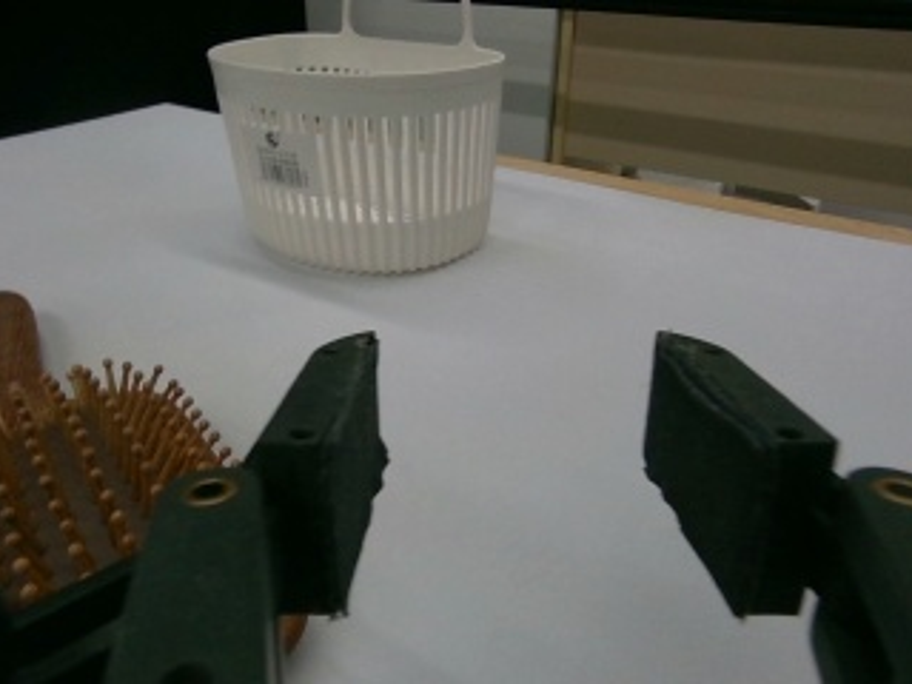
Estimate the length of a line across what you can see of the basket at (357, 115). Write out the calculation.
Actual size: about 13.7 cm
Edges: (229, 136), (494, 136)
Apparent size = 494 - 229 = 265 px
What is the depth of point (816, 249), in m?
0.364
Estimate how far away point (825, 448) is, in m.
0.069
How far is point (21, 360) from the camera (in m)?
0.233
